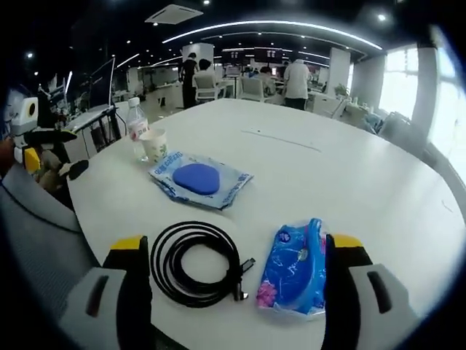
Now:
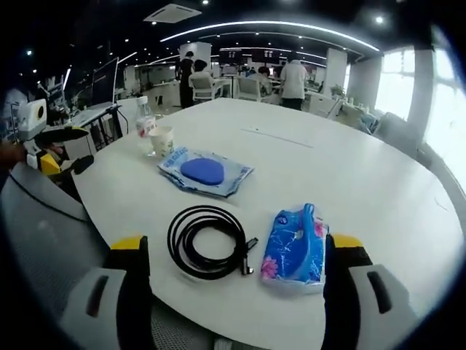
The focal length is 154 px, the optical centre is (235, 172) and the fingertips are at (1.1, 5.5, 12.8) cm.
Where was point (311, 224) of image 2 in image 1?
[317, 244]
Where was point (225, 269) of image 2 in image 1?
[216, 295]
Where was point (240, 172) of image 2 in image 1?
[238, 180]
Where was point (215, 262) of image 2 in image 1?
[206, 285]
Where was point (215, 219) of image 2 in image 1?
[205, 236]
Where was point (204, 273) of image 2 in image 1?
[193, 297]
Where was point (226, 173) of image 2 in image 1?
[222, 181]
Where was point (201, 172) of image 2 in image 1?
[194, 180]
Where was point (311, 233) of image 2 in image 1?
[317, 254]
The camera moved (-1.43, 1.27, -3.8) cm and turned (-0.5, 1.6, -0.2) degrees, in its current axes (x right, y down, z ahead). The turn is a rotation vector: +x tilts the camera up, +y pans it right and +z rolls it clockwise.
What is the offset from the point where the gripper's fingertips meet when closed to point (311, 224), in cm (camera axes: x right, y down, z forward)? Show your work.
In image 1: (317, 244)
Lens distortion: too large to triangulate
Estimated depth ≈ 20.2 cm
Right of the camera ≈ 11.4 cm
Down from the camera ≈ 8.0 cm
From the fingertips = (right, down, depth) - fingertips = (11.4, 8.0, 20.2) - (1.1, 5.5, 12.8) = (10.3, 2.5, 7.4) cm
Would the fingertips close on that exact spot? no
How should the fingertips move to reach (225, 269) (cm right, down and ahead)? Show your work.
In image 1: (216, 295)
Lens distortion: too large to triangulate
Estimated depth ≈ 17.4 cm
Right of the camera ≈ -1.4 cm
Down from the camera ≈ 12.9 cm
From the fingertips = (right, down, depth) - fingertips = (-1.4, 12.9, 17.4) - (1.1, 5.5, 12.8) = (-2.5, 7.4, 4.6) cm
Would the fingertips close on that exact spot? no
